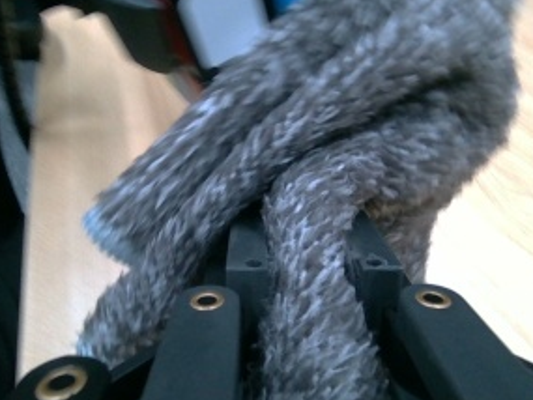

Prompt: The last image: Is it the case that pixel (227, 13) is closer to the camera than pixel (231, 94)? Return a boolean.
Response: false

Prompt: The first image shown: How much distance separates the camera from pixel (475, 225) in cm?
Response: about 22.7 cm

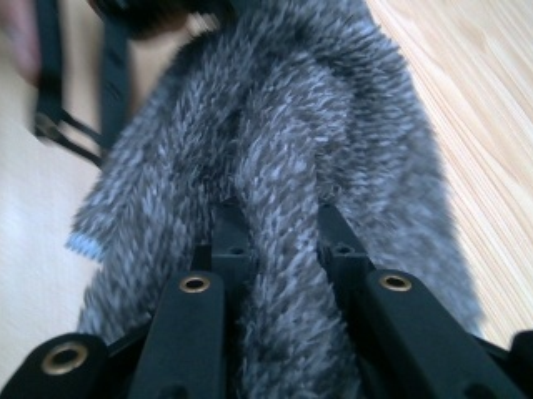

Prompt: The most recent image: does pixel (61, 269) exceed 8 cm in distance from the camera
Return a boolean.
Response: true

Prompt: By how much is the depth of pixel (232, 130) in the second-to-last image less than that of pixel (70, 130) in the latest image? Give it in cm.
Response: 3.6 cm

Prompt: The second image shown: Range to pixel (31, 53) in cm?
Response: about 10.0 cm

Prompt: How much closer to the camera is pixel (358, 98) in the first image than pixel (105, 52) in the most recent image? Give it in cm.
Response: 3.2 cm

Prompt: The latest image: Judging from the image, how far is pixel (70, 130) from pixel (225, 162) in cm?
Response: about 6.3 cm

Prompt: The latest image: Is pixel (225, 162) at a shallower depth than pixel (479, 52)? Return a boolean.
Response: true

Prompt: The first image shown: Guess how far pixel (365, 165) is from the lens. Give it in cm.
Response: about 8.0 cm

